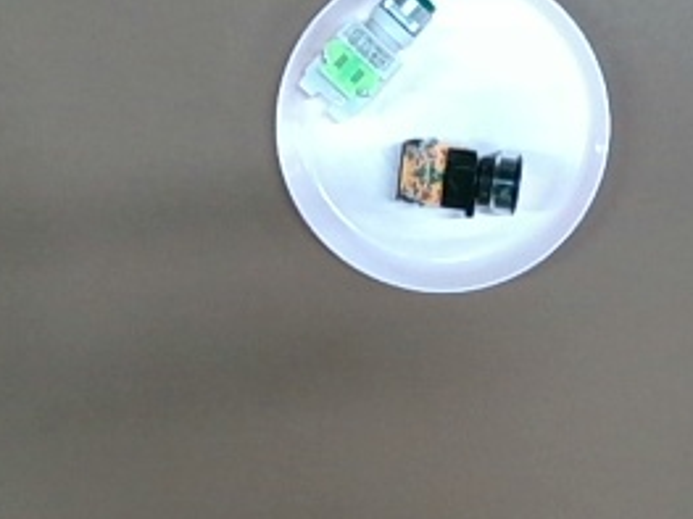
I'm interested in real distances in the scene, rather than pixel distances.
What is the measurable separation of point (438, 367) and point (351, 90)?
171 mm

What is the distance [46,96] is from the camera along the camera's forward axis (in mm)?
598

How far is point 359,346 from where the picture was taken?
0.606 m

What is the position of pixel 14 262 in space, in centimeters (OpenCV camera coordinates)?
(-19.5, 0.1, 62.0)

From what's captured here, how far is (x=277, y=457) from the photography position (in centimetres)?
62.5

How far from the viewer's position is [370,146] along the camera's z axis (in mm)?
579

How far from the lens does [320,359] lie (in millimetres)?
610

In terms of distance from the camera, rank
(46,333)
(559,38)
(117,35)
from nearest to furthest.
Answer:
(559,38) → (117,35) → (46,333)

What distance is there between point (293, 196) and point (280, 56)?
0.261 feet

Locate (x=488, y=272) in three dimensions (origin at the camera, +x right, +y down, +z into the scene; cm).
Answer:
(8.1, 0.7, 57.6)

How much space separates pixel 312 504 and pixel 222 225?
178 millimetres

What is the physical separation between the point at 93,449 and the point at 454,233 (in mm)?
256

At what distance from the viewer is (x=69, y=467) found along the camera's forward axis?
2.104 ft

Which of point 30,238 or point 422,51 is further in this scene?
point 30,238

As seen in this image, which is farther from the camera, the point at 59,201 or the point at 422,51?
the point at 59,201

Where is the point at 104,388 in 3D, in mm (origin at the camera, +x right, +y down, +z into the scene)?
(-144, 77, 629)

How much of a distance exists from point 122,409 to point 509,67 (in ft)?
1.006

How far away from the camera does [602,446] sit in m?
0.600

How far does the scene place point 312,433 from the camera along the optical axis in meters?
0.619

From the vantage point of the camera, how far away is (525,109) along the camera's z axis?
563 millimetres

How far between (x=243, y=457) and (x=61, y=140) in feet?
0.706

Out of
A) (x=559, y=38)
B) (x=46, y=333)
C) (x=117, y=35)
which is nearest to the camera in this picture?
(x=559, y=38)
